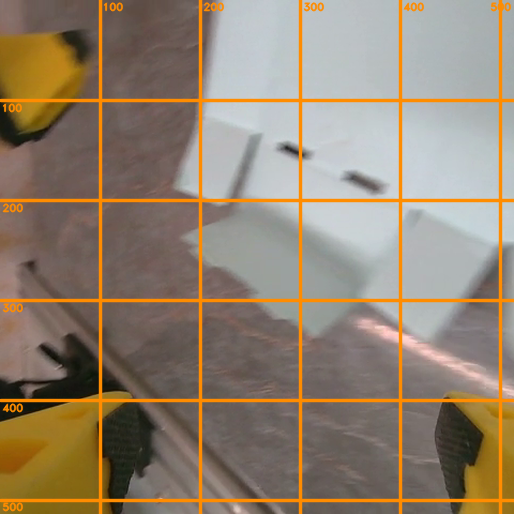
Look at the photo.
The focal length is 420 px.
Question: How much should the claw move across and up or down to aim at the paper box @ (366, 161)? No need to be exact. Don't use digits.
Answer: right by four centimetres, up by three centimetres

